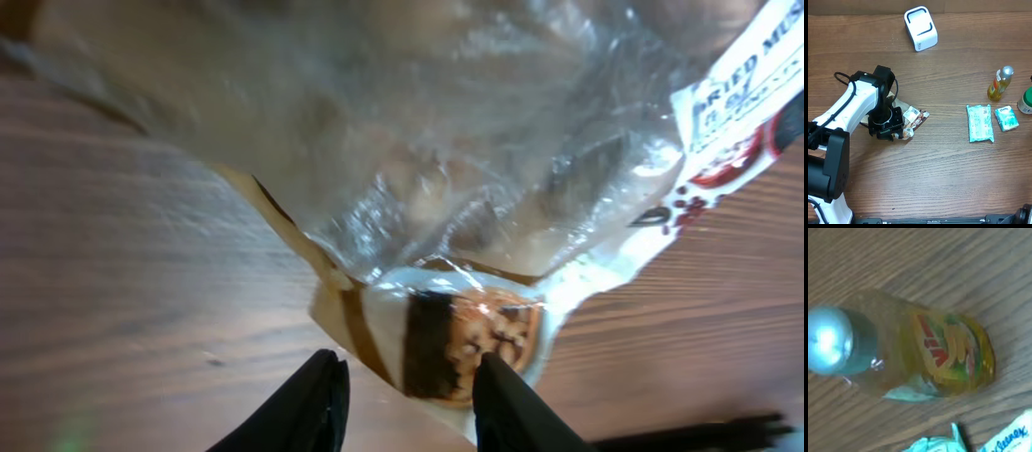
Of the point at (937, 239) and the point at (1020, 441), the one nearer the lens is the point at (1020, 441).
Of the point at (815, 377) and the point at (879, 323), the one nearer the lens is the point at (879, 323).
distance from the point at (937, 239) to the point at (875, 447) is roughly 0.176 m
The distance from the camera to the point at (875, 447) is 0.380 m.
The real-world distance between the point at (815, 377) and the point at (854, 270) is approximately 0.101 m.
The point at (854, 270) lies at roughly 0.403 m from the camera.
Looking through the camera, the point at (953, 281) is about 0.357 m away.
